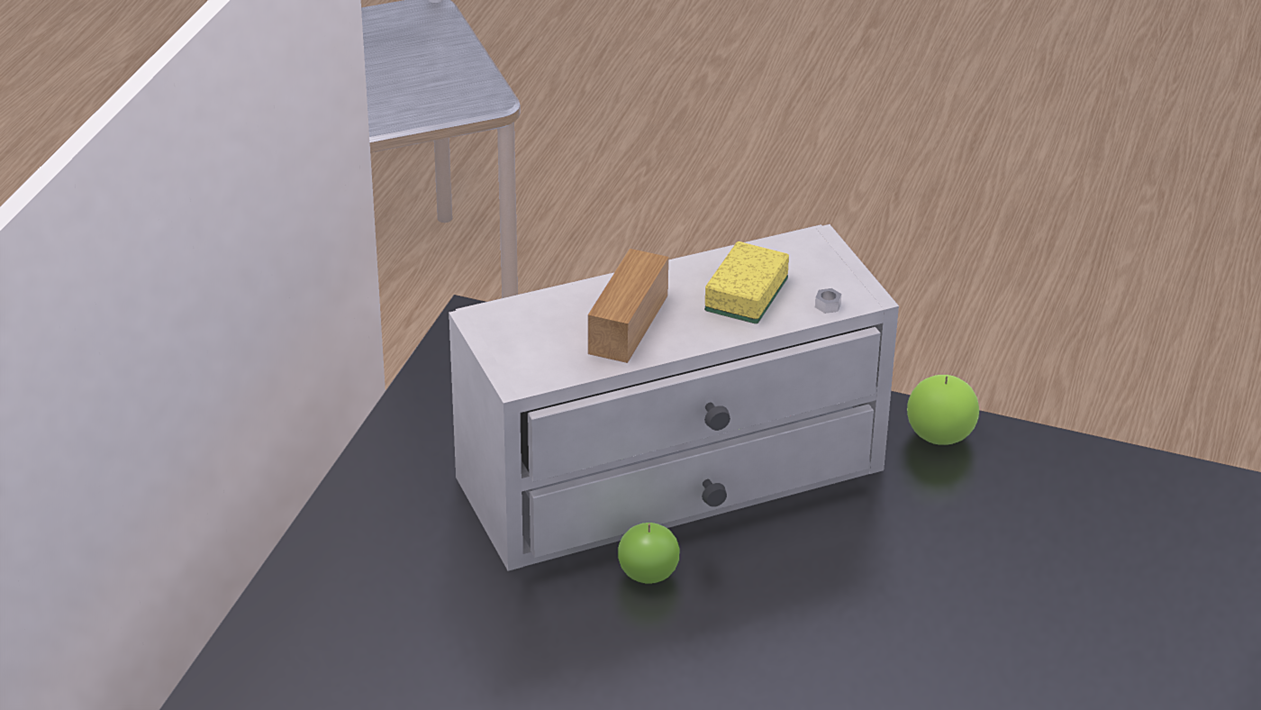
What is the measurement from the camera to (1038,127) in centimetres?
488.9

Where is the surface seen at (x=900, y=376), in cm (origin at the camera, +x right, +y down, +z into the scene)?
(45.9, 3.6, 424.7)

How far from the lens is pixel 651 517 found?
2.713 metres

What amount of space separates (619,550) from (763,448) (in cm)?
19.8

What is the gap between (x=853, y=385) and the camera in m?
2.718

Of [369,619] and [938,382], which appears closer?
[369,619]

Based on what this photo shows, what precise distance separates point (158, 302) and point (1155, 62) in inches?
118.76

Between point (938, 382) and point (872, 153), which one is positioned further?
point (872, 153)

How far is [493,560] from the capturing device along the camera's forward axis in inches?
106.43

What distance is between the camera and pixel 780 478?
2.757 metres

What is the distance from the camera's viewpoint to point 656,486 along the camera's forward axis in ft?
8.821

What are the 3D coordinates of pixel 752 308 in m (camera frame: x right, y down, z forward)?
(0.130, -0.049, 2.653)

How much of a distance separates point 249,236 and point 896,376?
5.725 ft

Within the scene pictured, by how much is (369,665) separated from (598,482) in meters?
0.309

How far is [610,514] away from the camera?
268.6 centimetres

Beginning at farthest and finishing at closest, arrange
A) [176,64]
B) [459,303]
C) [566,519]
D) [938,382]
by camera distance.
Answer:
[459,303] > [938,382] > [566,519] > [176,64]

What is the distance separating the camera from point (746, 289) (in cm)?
265.8
